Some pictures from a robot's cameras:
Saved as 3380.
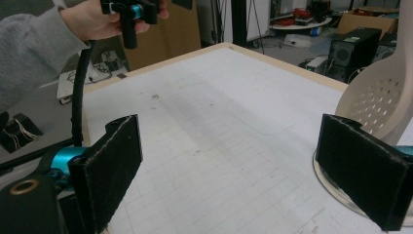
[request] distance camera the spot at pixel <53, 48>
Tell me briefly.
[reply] It's roughly 1.0 ft from the lens.
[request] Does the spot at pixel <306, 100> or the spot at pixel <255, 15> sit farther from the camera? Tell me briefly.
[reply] The spot at pixel <255, 15>, I'd say.
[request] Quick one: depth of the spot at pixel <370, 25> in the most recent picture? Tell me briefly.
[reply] That's 6.9 ft.
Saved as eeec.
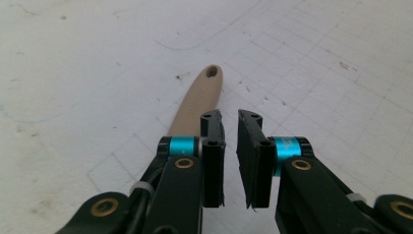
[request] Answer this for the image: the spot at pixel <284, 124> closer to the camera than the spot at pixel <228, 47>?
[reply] Yes
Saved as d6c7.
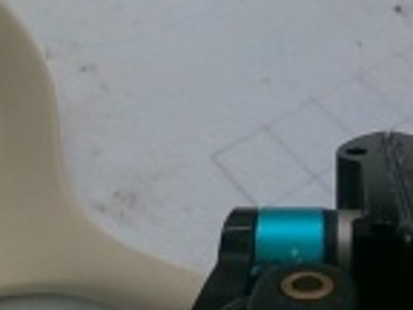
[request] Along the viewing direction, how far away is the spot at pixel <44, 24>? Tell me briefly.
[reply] It's about 0.7 ft away.
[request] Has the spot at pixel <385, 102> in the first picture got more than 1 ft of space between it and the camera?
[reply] No
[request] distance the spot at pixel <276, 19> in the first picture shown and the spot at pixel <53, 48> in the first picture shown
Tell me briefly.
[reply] My estimate is 9.6 ft.
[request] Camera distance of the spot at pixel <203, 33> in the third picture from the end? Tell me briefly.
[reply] Approximately 8.1 ft.
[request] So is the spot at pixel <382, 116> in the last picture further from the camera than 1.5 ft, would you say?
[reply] No
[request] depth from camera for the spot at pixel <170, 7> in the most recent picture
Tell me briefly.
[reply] It's roughly 0.8 ft from the lens.
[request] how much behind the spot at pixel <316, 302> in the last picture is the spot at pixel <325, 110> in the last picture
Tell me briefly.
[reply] By about 0.4 ft.
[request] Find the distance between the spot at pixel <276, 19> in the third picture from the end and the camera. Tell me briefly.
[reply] Close to 9.1 ft.
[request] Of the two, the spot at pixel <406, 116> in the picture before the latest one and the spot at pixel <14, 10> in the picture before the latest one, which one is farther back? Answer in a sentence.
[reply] The more distant is the spot at pixel <14, 10> in the picture before the latest one.
